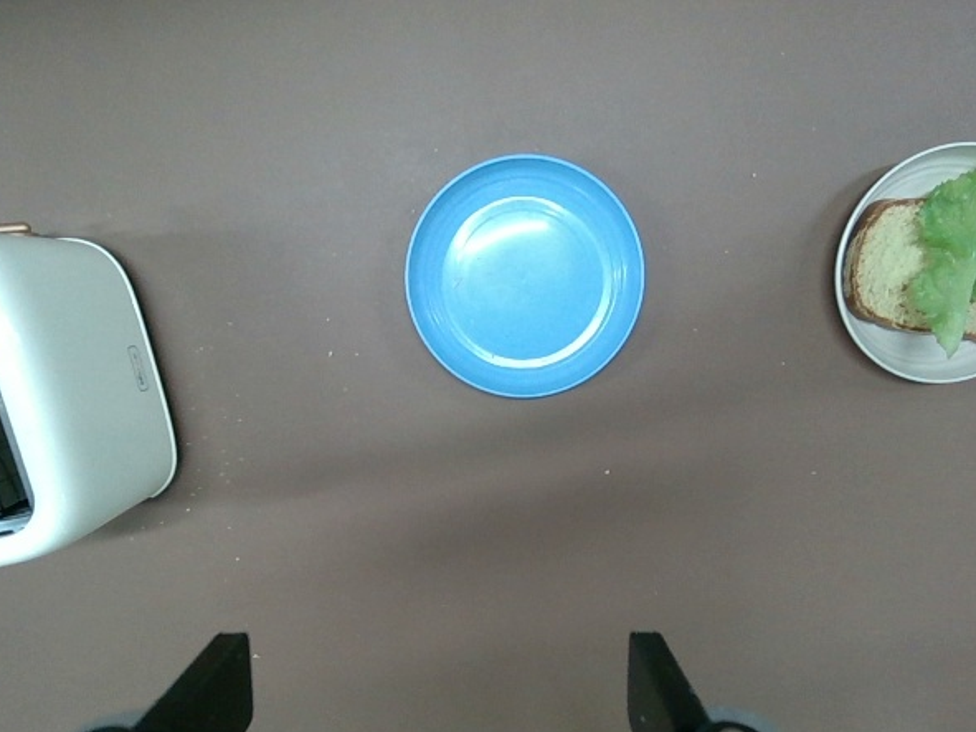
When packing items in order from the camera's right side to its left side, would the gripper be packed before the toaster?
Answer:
Yes
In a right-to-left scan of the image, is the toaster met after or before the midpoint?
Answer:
After
